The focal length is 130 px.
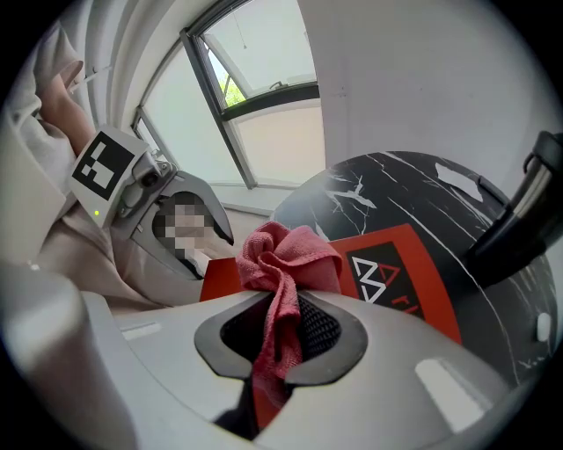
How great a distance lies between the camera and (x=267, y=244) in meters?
0.116

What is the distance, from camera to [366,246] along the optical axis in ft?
0.402

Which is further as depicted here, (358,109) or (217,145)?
(217,145)

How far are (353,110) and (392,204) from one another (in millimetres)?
477

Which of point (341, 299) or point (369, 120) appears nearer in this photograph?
point (341, 299)

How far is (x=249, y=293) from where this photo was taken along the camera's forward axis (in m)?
0.095

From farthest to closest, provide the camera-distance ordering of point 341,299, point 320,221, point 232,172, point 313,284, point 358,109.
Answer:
1. point 232,172
2. point 358,109
3. point 320,221
4. point 313,284
5. point 341,299

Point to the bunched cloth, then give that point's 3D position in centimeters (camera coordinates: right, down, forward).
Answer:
(287, 255), at (0.3, 3.0, 11.1)

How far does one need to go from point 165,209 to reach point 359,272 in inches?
8.83

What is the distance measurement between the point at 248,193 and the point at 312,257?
1.504 metres

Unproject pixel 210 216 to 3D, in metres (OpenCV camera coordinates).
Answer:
(-0.091, -0.005, 0.153)

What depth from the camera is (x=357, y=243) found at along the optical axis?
0.128 metres

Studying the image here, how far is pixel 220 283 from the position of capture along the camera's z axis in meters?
0.136

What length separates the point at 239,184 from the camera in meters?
1.640

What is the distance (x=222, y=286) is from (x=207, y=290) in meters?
0.022

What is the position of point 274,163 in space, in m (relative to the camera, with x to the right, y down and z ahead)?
(-0.093, -0.558, 1.222)

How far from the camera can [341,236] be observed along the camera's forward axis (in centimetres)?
17.5

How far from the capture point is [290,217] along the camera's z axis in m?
0.223
